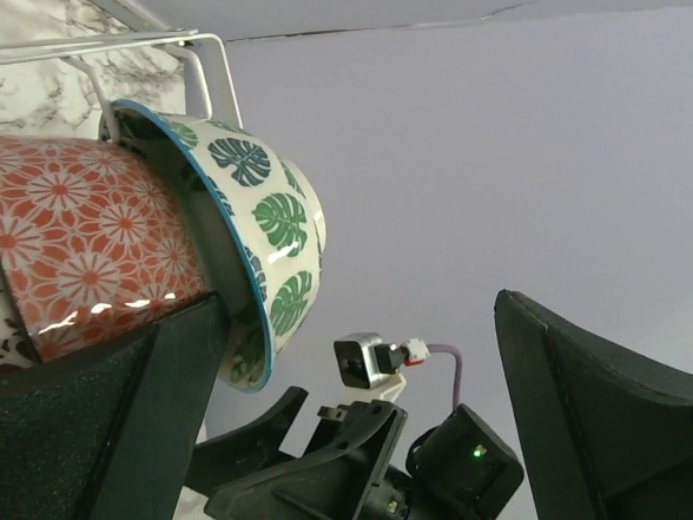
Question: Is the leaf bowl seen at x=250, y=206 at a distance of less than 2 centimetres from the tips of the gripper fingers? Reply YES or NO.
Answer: NO

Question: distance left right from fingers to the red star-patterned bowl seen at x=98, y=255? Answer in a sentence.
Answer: Compared with the fingertips, the red star-patterned bowl seen at x=98, y=255 sits off to the side by 2.6 inches left.

